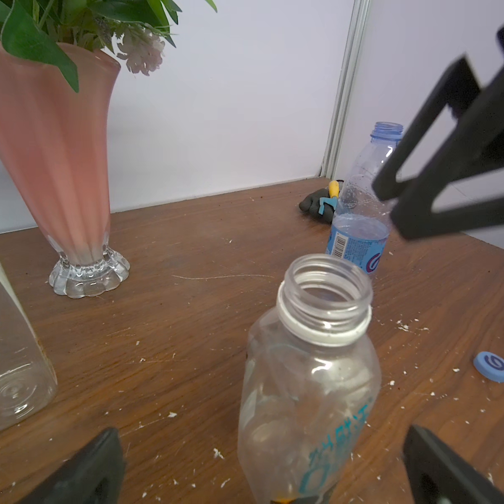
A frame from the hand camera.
If a robot sorting these two by position mixed up its rule and ordered them left-to-right instead of right-to-left, which comes first, the blue-labelled bottle seen at (362, 224) or the blue cap seen at (488, 363)?
the blue-labelled bottle
Would it be a mistake to describe the blue cap seen at (488, 363) as being to the right of the blue-labelled bottle seen at (362, 224) in this photo?
no
